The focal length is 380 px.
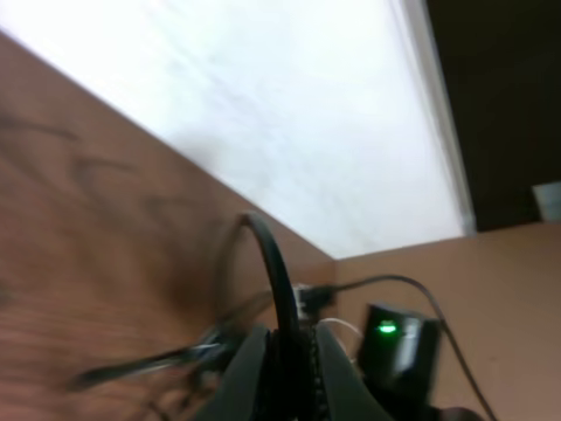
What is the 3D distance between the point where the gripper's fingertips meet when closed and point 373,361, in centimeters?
25.9

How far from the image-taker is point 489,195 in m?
0.919

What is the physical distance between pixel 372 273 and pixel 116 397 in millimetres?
761

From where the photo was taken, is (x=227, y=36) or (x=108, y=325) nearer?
(x=227, y=36)

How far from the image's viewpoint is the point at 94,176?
445 mm

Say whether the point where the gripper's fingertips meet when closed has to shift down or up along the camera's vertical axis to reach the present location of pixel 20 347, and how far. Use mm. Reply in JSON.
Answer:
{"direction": "down", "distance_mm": 88}

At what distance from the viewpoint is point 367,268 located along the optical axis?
104.9 centimetres

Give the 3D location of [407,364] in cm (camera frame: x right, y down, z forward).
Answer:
(10.7, 13.0, 31.6)

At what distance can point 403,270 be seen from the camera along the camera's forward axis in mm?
995

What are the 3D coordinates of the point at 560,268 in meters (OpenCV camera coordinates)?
(0.618, 0.128, 0.810)

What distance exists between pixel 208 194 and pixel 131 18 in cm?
30.7

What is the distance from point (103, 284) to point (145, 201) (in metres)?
0.126

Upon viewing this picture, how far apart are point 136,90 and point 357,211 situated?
1.619ft

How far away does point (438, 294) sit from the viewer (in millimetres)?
926

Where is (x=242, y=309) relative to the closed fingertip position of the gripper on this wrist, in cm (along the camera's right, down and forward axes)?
(-6.6, 13.2, 54.6)

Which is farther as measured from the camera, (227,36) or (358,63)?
(358,63)

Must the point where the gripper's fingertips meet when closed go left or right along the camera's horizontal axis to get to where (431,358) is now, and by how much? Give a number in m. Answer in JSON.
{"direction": "right", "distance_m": 0.124}

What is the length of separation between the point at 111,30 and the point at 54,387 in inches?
13.78

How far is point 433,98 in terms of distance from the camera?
49.2 cm

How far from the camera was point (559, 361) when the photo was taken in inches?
29.69

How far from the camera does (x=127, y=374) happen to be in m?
0.429

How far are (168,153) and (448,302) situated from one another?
73.4cm

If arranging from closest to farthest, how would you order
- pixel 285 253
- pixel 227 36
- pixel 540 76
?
pixel 227 36 → pixel 540 76 → pixel 285 253

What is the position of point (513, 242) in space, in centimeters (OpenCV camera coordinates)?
(55.4, 7.6, 87.9)

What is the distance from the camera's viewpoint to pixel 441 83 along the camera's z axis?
1.660 feet

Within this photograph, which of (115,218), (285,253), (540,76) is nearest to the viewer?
(115,218)

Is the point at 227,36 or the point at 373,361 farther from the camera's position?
the point at 227,36
